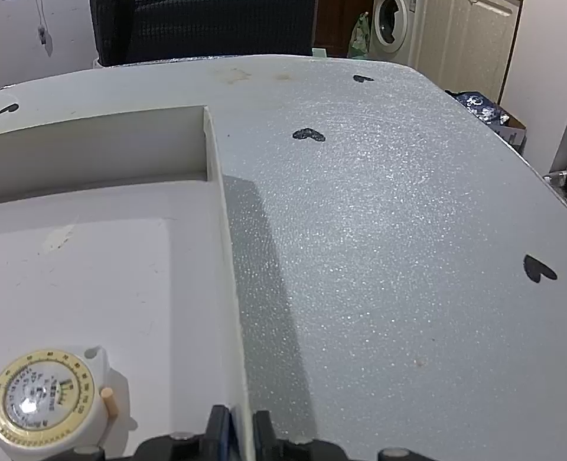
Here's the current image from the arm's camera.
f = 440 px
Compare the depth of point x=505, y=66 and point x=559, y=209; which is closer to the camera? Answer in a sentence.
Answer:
Comparing how far point x=505, y=66 and point x=559, y=209 are from the camera, the nearer is point x=559, y=209.
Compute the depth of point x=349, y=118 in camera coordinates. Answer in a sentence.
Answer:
Point x=349, y=118 appears at a camera distance of 40 cm.
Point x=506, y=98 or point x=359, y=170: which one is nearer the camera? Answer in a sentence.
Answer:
Of the two, point x=506, y=98 and point x=359, y=170, the one nearest the camera is point x=359, y=170.
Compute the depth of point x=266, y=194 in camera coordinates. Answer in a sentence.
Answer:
Point x=266, y=194 is at a depth of 29 cm.
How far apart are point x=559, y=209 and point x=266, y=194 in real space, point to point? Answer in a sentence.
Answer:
Going straight from point x=559, y=209 to point x=266, y=194 covers 24 cm.
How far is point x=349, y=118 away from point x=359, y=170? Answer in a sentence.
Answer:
From point x=349, y=118 to point x=359, y=170 it is 10 cm.
